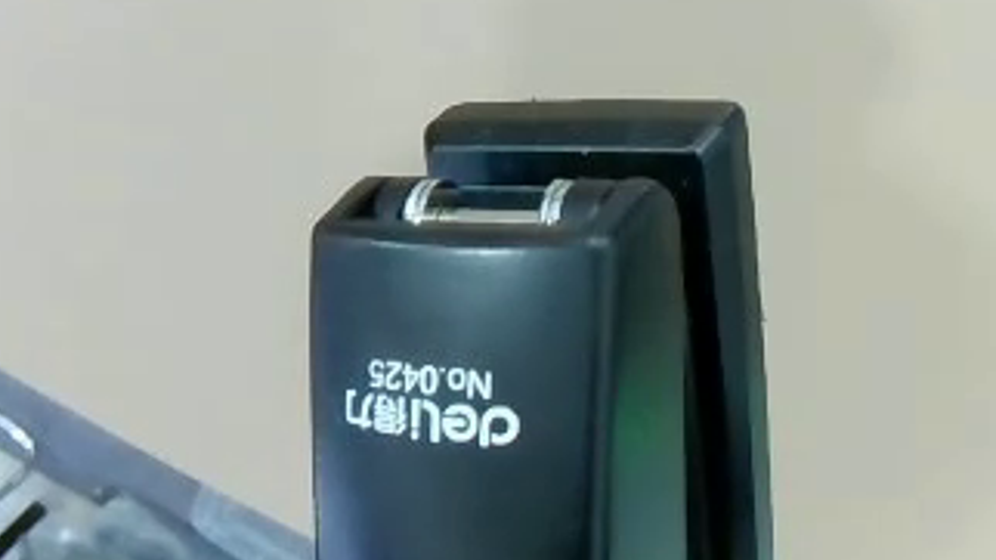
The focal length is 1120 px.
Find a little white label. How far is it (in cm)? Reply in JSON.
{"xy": [419, 403], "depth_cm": 9.0}
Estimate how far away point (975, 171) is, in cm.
33.7
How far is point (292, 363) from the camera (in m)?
0.414
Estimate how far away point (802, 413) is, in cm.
37.9
